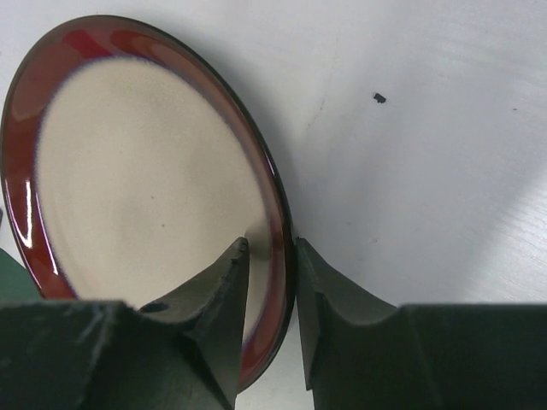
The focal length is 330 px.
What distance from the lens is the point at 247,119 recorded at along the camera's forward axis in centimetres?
13.0

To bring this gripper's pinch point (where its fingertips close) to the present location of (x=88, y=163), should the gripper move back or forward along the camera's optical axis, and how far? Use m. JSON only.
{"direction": "forward", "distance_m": 0.035}

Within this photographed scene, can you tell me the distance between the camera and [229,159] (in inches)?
5.61

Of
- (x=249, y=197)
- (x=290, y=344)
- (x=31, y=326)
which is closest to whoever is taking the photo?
(x=31, y=326)

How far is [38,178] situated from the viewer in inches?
8.18

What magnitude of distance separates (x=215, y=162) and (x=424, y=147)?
0.084 metres

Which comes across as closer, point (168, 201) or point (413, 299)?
point (413, 299)

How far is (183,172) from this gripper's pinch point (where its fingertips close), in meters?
0.054

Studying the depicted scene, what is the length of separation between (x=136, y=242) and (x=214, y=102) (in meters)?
0.094

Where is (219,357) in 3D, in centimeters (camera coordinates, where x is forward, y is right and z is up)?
(7.1, -1.2, -3.2)

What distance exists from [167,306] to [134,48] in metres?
0.123

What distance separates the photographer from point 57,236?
0.707 ft

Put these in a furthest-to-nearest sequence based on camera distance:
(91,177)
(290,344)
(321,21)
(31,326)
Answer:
(91,177), (290,344), (321,21), (31,326)

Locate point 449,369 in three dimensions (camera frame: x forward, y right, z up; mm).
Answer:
(30, 16, -15)

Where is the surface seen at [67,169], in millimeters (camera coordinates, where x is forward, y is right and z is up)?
(194, -122, 22)

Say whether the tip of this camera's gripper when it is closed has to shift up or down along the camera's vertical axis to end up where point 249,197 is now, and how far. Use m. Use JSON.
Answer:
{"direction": "up", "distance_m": 0.022}

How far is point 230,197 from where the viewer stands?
0.147 metres

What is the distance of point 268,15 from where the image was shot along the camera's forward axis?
0.130m

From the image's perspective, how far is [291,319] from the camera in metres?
0.159

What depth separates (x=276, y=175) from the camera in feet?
0.434

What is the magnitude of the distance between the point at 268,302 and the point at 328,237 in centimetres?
4.1

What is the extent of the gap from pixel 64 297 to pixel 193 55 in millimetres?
183

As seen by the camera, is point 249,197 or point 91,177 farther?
point 91,177

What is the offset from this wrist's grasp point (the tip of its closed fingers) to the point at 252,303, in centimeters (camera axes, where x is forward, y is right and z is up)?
(0.7, -0.9, -2.8)

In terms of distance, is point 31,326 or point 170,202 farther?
point 170,202

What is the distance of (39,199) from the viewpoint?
21.2 centimetres

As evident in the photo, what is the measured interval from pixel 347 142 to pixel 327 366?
0.087 metres
